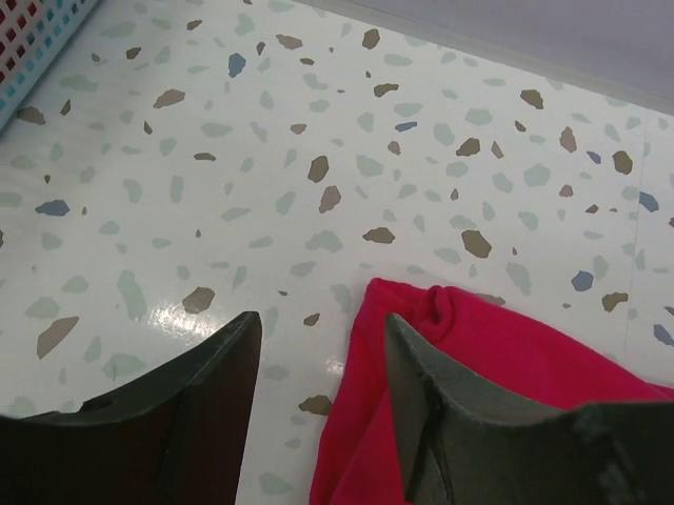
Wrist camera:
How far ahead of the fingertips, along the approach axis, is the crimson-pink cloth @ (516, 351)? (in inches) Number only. 1.0
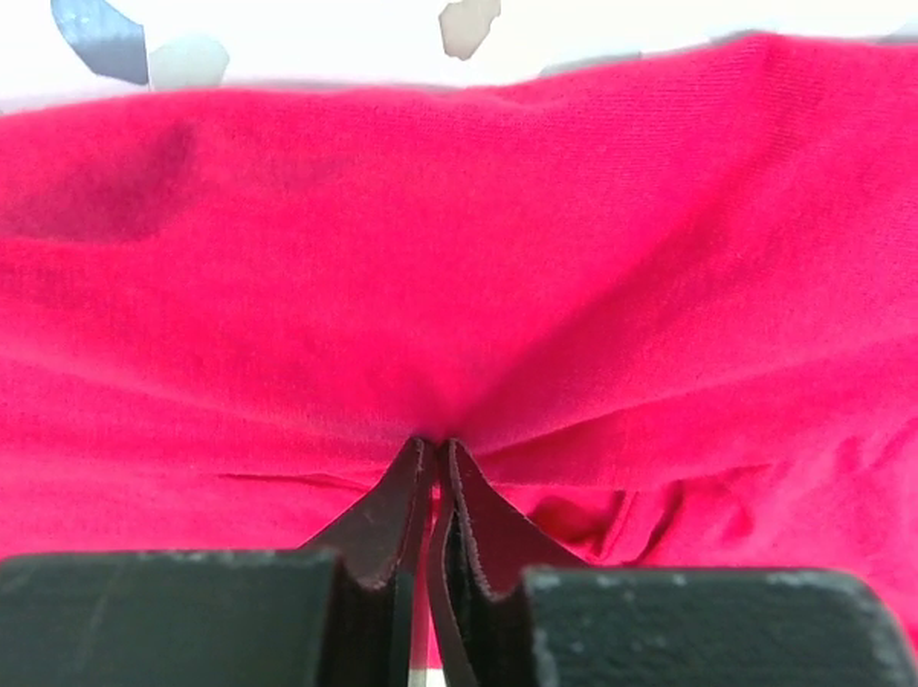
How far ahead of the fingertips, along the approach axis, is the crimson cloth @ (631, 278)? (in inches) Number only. 0.6
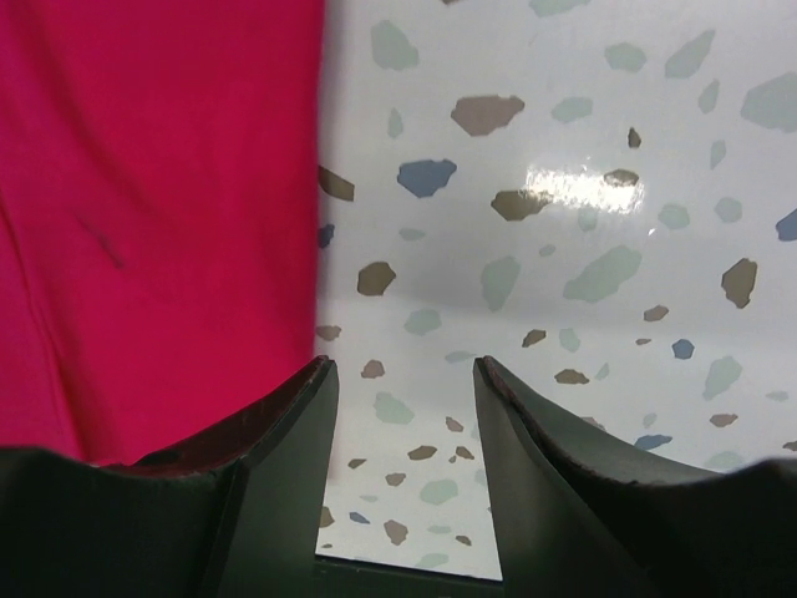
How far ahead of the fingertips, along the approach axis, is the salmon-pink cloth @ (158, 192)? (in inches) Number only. 2.0
